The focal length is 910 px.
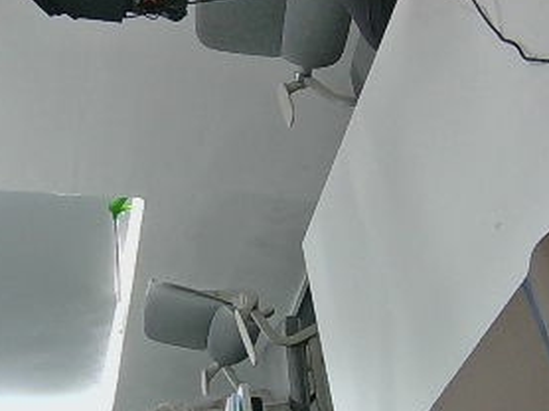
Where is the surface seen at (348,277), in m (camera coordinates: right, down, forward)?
(0.128, 0.125, 1.581)

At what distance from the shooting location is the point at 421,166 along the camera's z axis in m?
1.319

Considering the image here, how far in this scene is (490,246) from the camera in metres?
1.113

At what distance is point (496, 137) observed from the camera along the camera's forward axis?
1.114 meters

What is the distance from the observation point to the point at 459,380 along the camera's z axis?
94.9 centimetres

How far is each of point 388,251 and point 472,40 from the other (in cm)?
37.1

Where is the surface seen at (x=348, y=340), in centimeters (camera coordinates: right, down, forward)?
(12.7, 23.2, 156.1)

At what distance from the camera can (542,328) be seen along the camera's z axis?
0.802 m

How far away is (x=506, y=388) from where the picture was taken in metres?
0.856

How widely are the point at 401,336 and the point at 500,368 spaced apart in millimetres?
487

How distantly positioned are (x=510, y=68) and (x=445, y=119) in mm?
175

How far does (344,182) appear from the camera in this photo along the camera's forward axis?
1634 mm

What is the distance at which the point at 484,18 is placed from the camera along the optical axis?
3.818 feet

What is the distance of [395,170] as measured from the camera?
1.406 metres

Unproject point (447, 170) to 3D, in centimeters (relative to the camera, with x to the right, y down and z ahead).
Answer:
(23.1, -4.6, 124.0)
